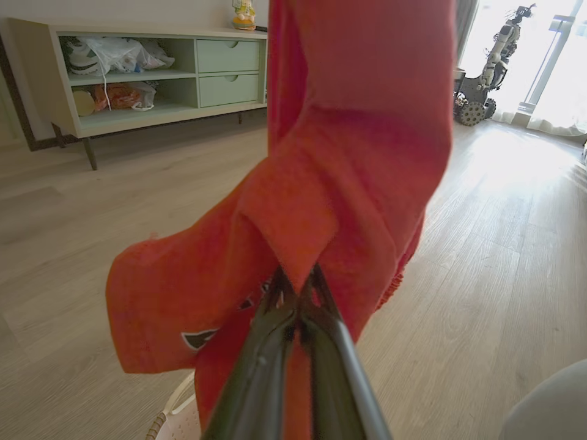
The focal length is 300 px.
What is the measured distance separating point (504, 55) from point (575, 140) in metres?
1.15

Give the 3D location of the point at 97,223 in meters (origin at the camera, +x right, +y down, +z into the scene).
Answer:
(-0.630, 0.013, 0.972)

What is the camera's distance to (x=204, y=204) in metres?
1.14

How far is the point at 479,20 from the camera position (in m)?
3.01

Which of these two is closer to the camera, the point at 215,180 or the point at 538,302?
the point at 538,302

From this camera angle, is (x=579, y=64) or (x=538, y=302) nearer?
(x=538, y=302)

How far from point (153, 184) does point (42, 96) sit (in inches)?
22.52

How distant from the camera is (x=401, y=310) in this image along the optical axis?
0.80 metres

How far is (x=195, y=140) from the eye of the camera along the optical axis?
168.2cm

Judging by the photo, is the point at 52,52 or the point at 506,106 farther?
the point at 506,106

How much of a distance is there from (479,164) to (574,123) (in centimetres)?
190.2

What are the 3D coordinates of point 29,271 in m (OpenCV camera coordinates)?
(-0.686, 0.133, 0.776)

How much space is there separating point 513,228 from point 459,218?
0.22 metres

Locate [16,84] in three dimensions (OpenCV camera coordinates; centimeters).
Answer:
(-113.1, -55.3, 120.1)

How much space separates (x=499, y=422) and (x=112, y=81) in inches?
64.55

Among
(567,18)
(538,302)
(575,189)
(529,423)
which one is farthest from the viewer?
(567,18)

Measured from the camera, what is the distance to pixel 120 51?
1221 millimetres

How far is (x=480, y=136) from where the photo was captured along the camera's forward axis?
250.8 centimetres

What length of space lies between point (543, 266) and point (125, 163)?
5.604 ft

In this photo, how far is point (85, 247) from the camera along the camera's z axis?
2.855 ft

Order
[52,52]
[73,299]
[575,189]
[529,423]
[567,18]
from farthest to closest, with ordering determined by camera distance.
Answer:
[567,18] → [575,189] → [52,52] → [73,299] → [529,423]

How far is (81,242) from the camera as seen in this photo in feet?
2.93

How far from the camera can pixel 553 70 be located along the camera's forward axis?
2840 mm
